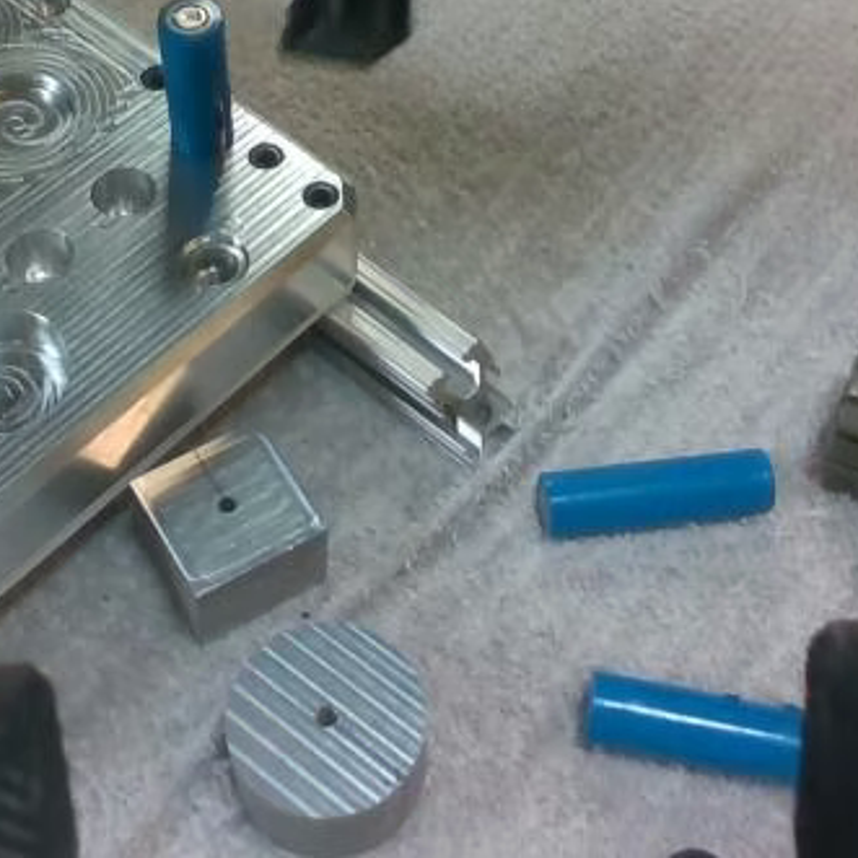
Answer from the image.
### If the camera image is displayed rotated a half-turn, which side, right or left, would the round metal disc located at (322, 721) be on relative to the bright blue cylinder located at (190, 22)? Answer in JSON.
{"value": "left"}

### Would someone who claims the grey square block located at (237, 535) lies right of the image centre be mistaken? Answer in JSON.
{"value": "yes"}

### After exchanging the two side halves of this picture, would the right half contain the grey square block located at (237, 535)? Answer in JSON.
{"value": "yes"}

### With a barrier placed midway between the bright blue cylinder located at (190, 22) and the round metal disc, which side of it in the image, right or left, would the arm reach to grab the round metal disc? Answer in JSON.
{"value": "right"}

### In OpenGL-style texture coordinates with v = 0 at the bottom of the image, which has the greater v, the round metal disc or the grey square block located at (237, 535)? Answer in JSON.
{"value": "the grey square block"}

